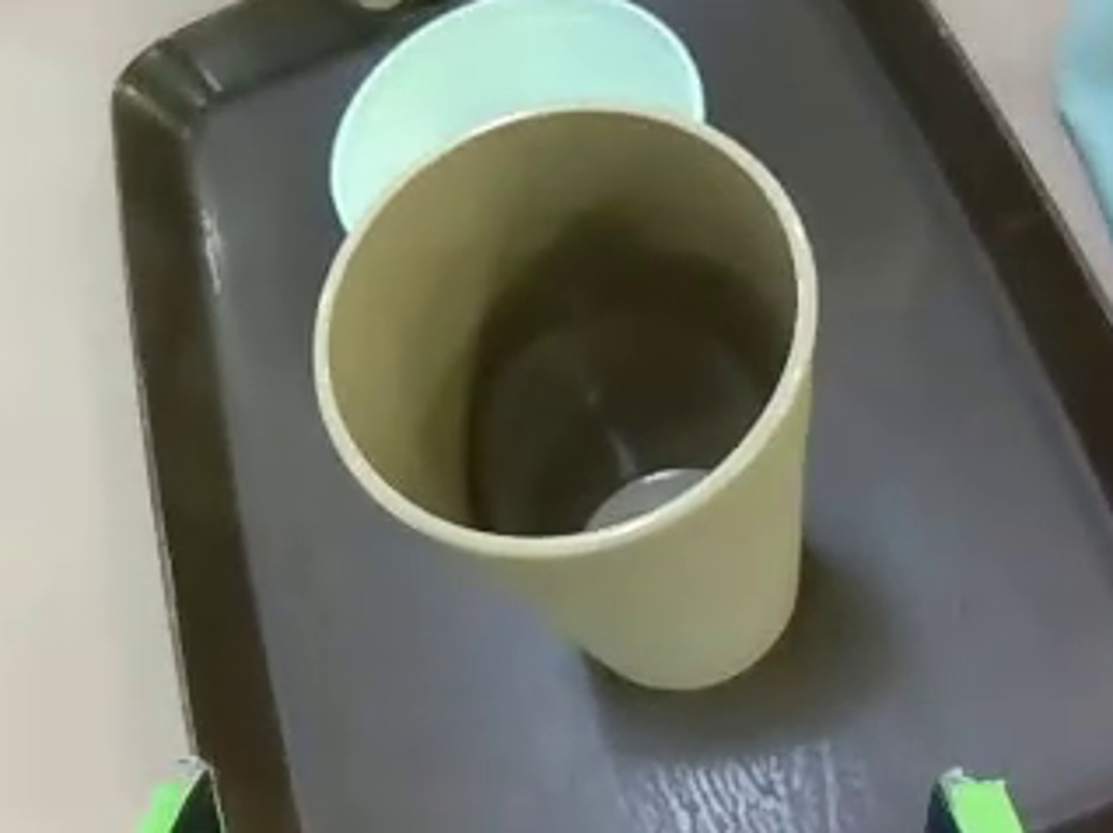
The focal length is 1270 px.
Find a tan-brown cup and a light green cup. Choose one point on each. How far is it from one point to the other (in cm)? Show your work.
Tan-brown cup: at (568, 313), depth ≈ 29.1 cm
Light green cup: at (491, 61), depth ≈ 38.9 cm
Gap across the image ≈ 9.4 cm
Depth gap = 38.9 - 29.1 = 9.8 cm
Distance = √(gap across the image² + depth gap²) = √(9.4² + 9.8²) = 13.6 cm
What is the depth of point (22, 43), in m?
0.529
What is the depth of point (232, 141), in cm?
46.3
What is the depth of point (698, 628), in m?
0.265
